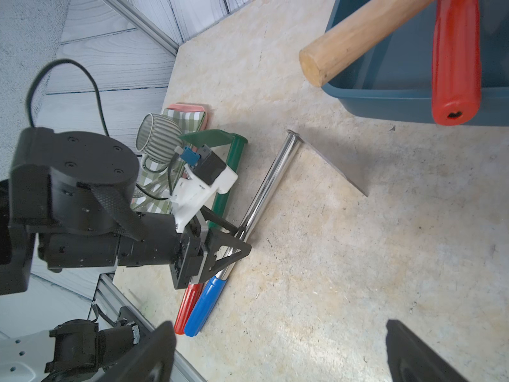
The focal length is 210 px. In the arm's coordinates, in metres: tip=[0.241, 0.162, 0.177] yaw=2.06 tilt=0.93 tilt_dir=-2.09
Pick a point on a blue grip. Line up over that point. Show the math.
Blue grip: at (215, 285)
Where the gripper would land: (374, 293)
Offset right in the image ≈ -0.223 m
Offset up in the image ≈ -0.002 m
Image right, in the arm's axes = (cos(yaw), sin(yaw)) = (cos(2.06), sin(2.06)) = (-0.470, 0.883)
Image up, in the arm's axes = (-sin(yaw), cos(yaw)) = (-0.883, -0.470)
Move = offset right * image right + offset up * image up = -0.223 * (-0.470, 0.883) + (-0.002) * (-0.883, -0.470) = (0.107, -0.196) m
Goal = tip + move = (0.241, 0.162) + (0.107, -0.196) = (0.348, -0.034) m
Distance to move = sqrt(0.107^2 + (-0.196)^2) = 0.223 m
Lined up to begin with (within 0.02 m)? 0.223 >= 0.02, so no
